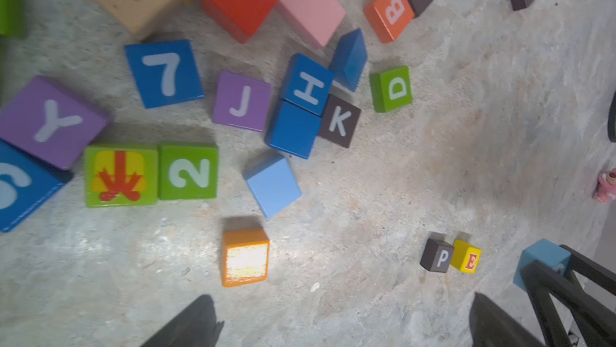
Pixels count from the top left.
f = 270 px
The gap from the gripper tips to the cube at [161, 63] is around 137 mm.
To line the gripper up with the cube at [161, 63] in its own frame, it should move 93 mm left and 65 mm up.
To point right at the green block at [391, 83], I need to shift 36 mm right and 39 mm up.
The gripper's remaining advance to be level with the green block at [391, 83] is 147 mm.
